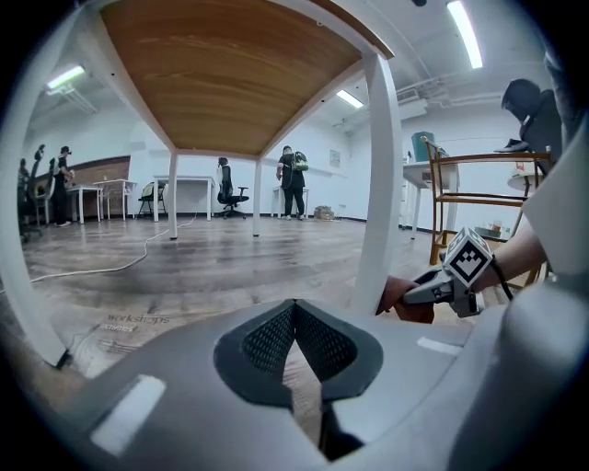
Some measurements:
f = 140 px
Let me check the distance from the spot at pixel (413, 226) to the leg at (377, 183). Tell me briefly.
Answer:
My estimate is 6.4 feet.
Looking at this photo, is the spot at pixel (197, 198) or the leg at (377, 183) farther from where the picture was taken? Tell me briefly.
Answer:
The spot at pixel (197, 198), by depth.
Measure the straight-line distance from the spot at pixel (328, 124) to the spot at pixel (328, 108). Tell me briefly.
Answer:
Close to 2.2 feet.
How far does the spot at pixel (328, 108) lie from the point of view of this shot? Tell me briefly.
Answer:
Approximately 9.7 feet.
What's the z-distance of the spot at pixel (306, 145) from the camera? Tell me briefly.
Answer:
Depth: 11.3 feet.
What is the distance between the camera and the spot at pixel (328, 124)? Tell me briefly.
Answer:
I'd say 11.8 feet.
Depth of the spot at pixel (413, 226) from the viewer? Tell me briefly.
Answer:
Close to 5.0 feet.
